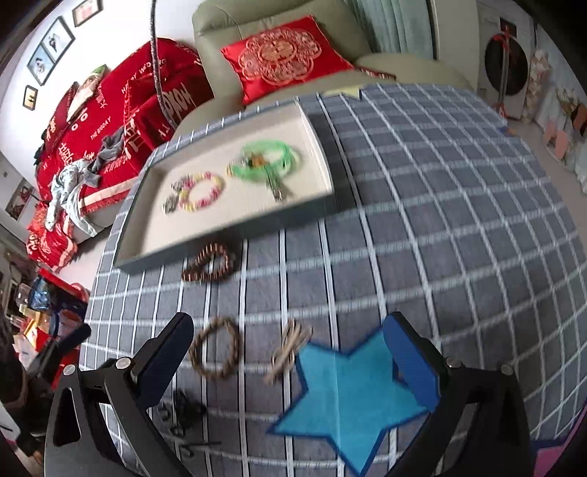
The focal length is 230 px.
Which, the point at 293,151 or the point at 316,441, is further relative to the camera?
the point at 293,151

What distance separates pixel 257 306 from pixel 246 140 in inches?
10.21

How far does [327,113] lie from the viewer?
30.4 centimetres

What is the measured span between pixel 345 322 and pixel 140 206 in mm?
344

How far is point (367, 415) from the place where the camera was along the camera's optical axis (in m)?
0.123

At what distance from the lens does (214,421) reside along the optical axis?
0.148 meters

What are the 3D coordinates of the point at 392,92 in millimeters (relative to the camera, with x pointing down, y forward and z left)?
(-278, 293, -185)

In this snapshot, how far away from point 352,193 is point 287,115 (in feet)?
0.612

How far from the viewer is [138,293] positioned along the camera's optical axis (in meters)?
0.245

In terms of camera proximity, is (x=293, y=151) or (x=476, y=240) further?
(x=293, y=151)

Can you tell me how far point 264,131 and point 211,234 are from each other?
0.681 ft

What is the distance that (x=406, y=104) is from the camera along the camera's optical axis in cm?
26.9

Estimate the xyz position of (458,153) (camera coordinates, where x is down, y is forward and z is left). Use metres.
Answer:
(-0.119, 0.199, -0.211)

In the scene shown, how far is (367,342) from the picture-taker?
0.492 ft

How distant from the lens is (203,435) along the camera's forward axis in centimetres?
14.3

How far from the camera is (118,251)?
0.818 feet

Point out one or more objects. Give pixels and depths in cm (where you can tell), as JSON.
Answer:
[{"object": "tan bead bracelet", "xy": [217, 347]}, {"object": "red blanket", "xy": [110, 121]}, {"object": "silver chain", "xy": [172, 200]}, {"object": "dark brown bead bracelet", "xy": [211, 264]}, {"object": "blue star mat", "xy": [352, 396], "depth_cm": 13.4}, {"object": "grey tray", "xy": [220, 235], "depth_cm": 20.9}]

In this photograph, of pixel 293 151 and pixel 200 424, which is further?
pixel 293 151
